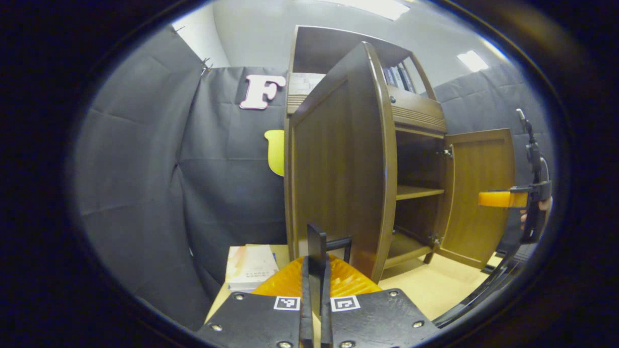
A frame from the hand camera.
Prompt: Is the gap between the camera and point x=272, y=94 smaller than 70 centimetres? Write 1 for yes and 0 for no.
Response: 0

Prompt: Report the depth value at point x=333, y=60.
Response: It's about 72 centimetres away.

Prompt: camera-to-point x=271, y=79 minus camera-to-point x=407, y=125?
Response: About 53 centimetres.

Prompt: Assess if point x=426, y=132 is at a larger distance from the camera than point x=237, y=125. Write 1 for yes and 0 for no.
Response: 0

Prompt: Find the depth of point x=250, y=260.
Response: 50 centimetres or so.

